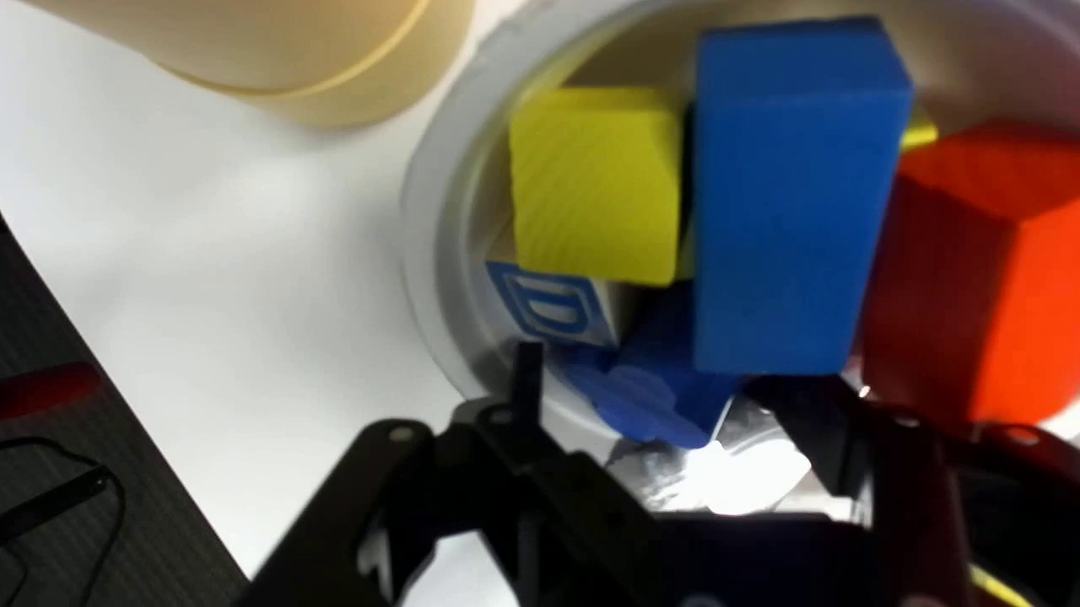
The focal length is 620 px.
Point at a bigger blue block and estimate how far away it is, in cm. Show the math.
Position in the image: (793, 211)
Edge pixels: (694, 196), (888, 196)
Size in the image = 888 - 694 = 194 px
Real size ~ 3.0 cm
Distance from the camera = focal length * real size / size in the image = 620 * 3.0 / 194 = 9.6 cm
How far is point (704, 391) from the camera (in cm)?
13.9
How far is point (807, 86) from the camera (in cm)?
9.2
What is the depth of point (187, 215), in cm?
20.9
